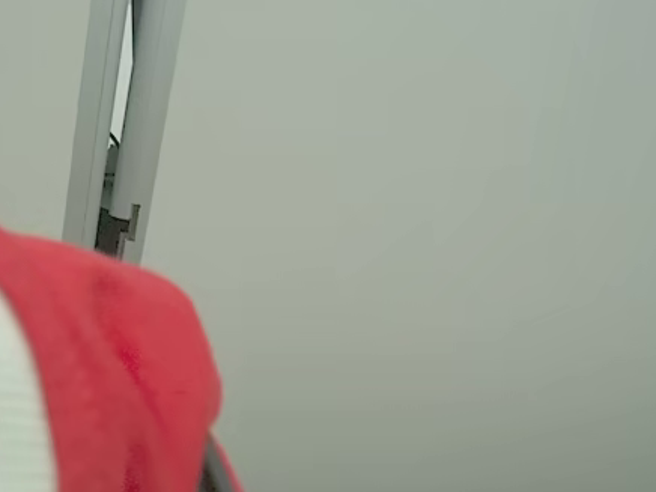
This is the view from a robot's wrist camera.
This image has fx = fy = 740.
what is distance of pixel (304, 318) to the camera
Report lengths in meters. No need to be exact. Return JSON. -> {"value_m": 0.76}
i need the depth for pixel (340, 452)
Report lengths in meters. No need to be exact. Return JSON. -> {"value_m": 0.83}
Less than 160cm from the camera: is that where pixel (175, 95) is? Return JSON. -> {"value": true}
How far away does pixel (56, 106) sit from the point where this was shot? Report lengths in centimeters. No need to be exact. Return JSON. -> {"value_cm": 60}
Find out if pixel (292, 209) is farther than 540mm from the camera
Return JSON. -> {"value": true}
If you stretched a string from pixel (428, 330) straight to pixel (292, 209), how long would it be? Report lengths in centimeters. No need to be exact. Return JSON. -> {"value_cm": 22}
